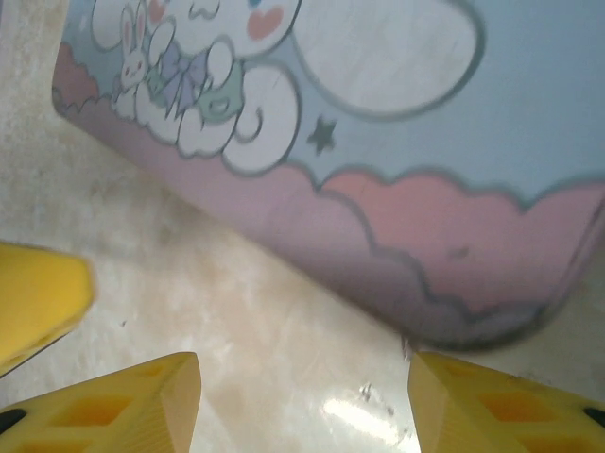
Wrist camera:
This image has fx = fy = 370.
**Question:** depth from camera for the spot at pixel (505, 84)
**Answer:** The camera is 4.3 in from the spot at pixel (505, 84).

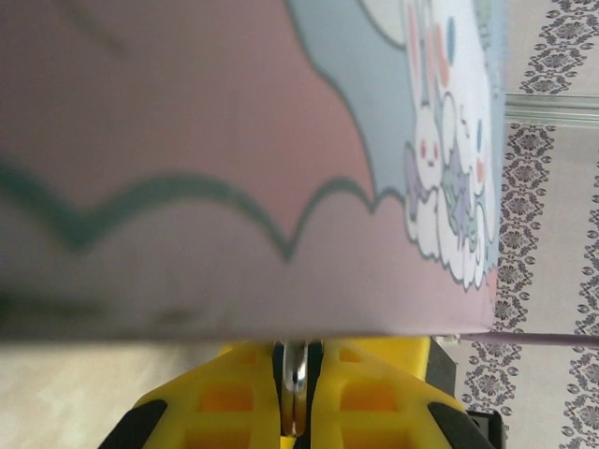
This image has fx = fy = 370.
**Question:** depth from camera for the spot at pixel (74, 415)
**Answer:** The camera is 4.7 in from the spot at pixel (74, 415).

